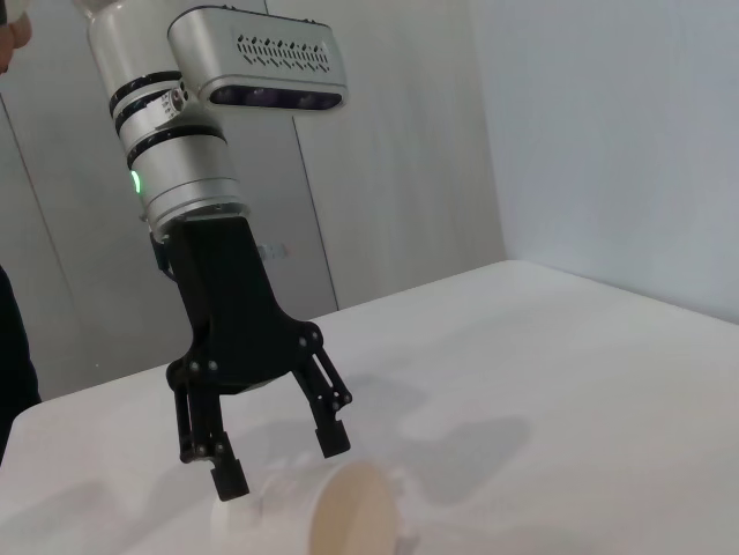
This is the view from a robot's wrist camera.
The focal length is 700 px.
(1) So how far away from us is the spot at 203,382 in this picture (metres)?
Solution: 0.323 metres
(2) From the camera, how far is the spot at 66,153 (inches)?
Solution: 61.9 inches
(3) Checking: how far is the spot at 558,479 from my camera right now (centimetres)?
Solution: 42.4 centimetres
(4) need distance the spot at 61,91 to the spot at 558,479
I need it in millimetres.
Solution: 1473 millimetres
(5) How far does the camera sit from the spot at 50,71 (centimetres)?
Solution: 152.4 centimetres
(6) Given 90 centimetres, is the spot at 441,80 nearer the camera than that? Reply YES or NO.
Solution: NO
